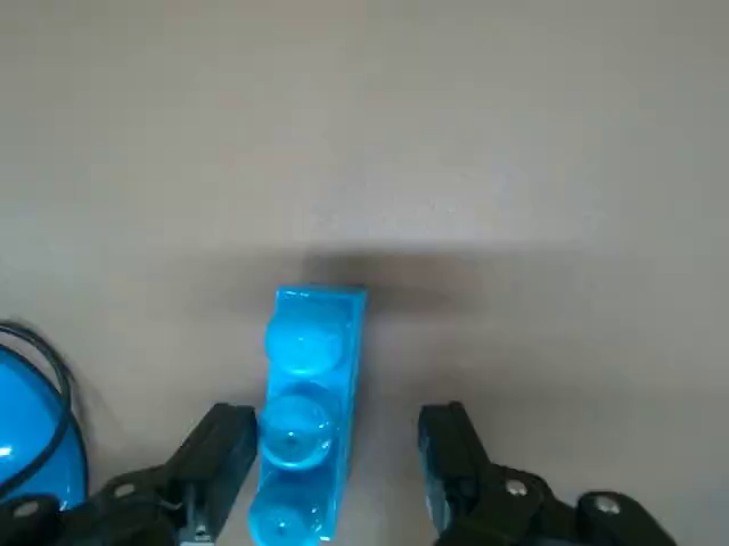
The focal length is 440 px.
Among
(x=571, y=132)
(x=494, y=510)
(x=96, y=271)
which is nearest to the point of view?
(x=494, y=510)

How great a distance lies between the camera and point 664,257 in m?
0.19

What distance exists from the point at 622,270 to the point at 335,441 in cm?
14.0

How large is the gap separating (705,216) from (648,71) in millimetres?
66

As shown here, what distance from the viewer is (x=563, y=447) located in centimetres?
19.4

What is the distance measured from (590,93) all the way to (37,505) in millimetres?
226

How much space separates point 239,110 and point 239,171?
2.7 cm

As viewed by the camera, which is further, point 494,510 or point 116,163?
point 116,163

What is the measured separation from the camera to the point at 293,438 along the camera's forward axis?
0.486 ft

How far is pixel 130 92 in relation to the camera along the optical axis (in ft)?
0.67

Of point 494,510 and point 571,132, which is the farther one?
point 571,132

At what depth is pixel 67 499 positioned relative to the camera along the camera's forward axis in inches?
8.14

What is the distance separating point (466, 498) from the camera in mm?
100

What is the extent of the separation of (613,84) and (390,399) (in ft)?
0.55

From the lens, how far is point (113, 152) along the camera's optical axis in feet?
0.67

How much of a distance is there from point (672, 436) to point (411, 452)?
11.4 cm

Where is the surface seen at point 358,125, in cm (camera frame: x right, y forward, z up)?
(-0.4, 19.5, 6.7)

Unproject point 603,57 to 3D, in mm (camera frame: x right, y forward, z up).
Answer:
(100, 185, 94)

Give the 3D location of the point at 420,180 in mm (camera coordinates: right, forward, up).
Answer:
(23, 194, 43)

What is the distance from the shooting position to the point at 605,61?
18.5cm

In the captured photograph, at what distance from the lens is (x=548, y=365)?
0.634ft

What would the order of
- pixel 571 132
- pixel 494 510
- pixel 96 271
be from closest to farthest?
1. pixel 494 510
2. pixel 571 132
3. pixel 96 271

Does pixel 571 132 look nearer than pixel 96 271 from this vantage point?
Yes
